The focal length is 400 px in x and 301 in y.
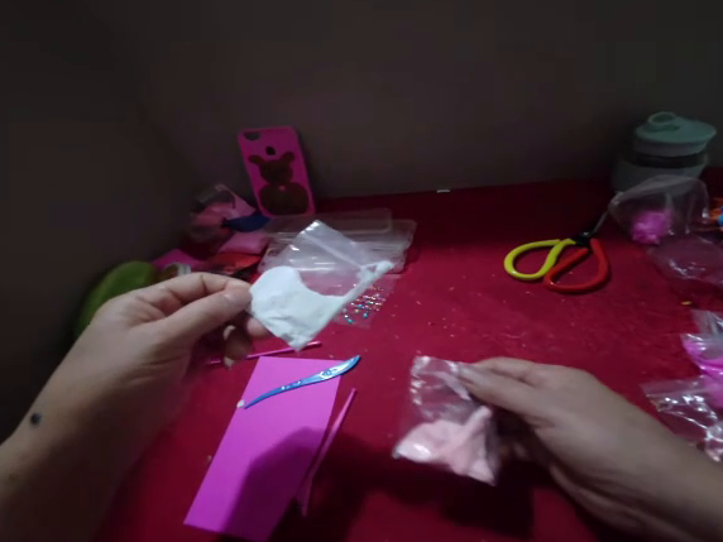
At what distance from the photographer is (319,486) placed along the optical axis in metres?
0.272

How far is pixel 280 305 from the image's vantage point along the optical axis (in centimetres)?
21.5

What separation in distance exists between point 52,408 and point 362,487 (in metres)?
0.193

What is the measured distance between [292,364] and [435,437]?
15.8 cm

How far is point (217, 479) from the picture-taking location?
28.7 centimetres

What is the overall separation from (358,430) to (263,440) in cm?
7.1

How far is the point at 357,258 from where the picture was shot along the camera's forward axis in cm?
21.9

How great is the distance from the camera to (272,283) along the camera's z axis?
0.221 m

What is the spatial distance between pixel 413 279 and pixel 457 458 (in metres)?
0.229

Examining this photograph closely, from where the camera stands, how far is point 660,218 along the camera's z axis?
0.392m

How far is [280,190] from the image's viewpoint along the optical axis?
1.735 ft

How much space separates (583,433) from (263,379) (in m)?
0.244

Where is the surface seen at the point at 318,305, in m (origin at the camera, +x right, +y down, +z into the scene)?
(-0.023, 0.023, 0.210)

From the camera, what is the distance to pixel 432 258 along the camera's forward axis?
444 millimetres

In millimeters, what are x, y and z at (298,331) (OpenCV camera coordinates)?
(-33, 41, 209)

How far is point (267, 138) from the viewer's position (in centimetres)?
49.4

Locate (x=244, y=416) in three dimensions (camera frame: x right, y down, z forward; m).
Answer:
(-0.093, 0.151, 0.324)

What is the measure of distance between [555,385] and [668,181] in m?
0.365
